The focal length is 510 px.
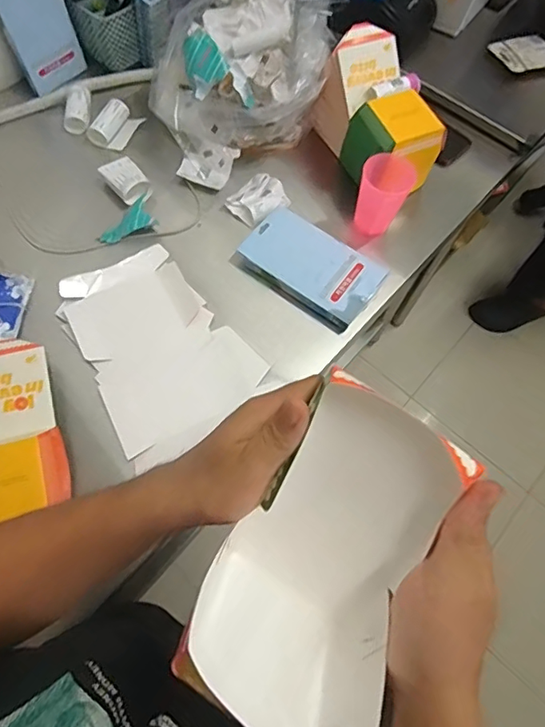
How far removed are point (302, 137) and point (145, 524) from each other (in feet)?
2.490

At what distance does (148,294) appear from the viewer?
0.747m

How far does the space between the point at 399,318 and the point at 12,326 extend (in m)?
1.212

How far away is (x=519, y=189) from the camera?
6.048 feet

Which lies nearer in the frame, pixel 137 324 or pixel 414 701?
pixel 414 701

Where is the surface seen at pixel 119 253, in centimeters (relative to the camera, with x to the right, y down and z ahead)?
(-24.7, -17.9, 79.9)

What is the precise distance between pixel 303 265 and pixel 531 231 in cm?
144.1

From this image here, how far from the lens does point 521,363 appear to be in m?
1.615

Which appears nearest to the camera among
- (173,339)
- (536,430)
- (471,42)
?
(173,339)

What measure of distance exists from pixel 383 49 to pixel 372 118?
130 millimetres

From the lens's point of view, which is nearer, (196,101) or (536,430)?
(196,101)

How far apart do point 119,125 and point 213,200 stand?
0.233 meters

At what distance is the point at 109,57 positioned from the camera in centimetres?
92.1

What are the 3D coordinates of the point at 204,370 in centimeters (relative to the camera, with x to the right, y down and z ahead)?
(-9.7, 0.8, 71.3)

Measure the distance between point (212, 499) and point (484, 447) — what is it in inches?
53.90

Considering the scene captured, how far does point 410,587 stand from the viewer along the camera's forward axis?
309 mm

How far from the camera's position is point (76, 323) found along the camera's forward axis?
721 millimetres

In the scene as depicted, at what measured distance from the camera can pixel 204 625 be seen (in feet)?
1.101

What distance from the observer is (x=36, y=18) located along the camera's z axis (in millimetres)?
820

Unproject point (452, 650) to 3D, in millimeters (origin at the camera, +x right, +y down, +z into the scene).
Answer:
(96, 152, 292)

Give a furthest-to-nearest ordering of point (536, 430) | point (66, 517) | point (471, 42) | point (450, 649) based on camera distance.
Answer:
point (536, 430) > point (471, 42) > point (66, 517) > point (450, 649)

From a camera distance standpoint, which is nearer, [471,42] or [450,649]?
[450,649]

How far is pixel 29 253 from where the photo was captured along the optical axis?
2.604 feet
